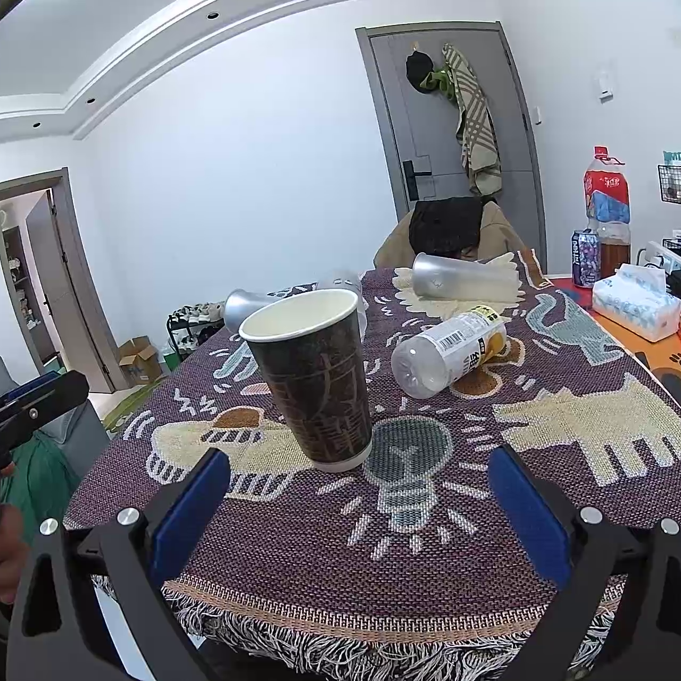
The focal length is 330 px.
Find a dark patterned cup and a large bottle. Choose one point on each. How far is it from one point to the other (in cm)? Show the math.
Dark patterned cup: at (303, 341), depth: about 19.8 cm
Large bottle: at (436, 357), depth: about 30.9 cm
Gap in the image plane: about 10.9 cm
Depth gap = 30.9 - 19.8 = 11.1 cm
Straight-line distance = sqrt(gap in the image plane^2 + depth gap^2) = sqrt(10.9^2 + 11.1^2) = 15.6 cm
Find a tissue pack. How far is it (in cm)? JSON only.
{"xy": [634, 298], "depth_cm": 34.4}
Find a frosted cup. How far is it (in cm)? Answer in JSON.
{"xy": [436, 278], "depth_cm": 56.6}
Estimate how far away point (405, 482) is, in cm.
24.1
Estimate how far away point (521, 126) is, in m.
1.40
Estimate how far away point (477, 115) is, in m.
1.31
